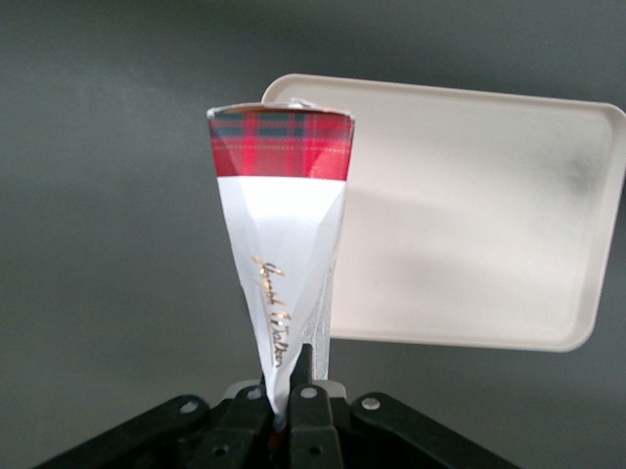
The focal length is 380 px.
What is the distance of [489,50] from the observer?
1.240 ft

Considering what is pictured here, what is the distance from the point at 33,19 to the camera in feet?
1.191

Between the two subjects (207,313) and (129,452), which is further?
(207,313)

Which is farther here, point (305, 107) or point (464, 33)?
point (464, 33)

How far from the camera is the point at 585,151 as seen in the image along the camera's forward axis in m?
0.394

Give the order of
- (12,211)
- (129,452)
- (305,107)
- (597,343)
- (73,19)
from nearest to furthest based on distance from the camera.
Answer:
(129,452)
(305,107)
(73,19)
(12,211)
(597,343)

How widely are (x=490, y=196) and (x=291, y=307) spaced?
13.65 inches

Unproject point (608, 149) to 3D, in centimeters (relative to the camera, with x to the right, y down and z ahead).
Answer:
(30.7, -9.4, 39.5)

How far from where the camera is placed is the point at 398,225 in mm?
402

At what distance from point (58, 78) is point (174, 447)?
1.335ft

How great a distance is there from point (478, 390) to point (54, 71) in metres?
0.563

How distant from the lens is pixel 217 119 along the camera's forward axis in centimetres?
11.9

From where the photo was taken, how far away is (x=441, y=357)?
1.400ft

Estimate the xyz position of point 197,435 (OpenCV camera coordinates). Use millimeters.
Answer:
(-33, 54, 104)

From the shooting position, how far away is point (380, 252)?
0.405 meters

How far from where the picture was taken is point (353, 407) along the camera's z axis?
10.9 cm

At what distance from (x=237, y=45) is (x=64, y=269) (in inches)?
11.61
